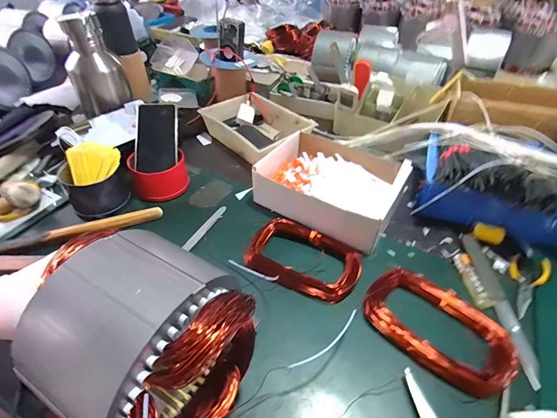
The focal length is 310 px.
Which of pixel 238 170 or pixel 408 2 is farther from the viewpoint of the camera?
pixel 408 2

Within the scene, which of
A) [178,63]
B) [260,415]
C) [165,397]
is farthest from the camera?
[178,63]

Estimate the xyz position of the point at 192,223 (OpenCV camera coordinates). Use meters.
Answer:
(-0.154, 0.025, 0.551)

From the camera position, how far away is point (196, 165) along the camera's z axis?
2.269 feet

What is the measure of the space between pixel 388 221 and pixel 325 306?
0.218 metres

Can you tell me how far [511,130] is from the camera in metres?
0.587

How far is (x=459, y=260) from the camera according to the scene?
492 mm

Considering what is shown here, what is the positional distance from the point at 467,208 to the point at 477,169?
92 mm

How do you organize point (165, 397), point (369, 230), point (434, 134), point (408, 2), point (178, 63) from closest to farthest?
point (165, 397) → point (369, 230) → point (434, 134) → point (178, 63) → point (408, 2)

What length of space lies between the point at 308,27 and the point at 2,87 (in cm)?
107.2

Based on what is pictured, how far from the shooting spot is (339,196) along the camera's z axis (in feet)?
1.860

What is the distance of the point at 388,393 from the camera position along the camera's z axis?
35.5cm

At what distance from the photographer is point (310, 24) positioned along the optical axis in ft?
4.326

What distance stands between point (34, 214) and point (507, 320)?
2.574ft

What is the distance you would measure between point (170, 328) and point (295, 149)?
19.35 inches

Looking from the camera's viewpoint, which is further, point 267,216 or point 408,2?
point 408,2

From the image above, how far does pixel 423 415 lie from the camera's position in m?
0.333

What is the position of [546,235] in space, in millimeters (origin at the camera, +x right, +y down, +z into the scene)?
(448, 45, 514)

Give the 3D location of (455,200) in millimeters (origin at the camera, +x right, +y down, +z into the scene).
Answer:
(328, -16, 569)

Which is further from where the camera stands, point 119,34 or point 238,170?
point 119,34

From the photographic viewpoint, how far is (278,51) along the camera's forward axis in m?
1.236

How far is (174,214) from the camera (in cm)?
57.5

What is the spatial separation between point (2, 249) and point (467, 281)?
2.383ft
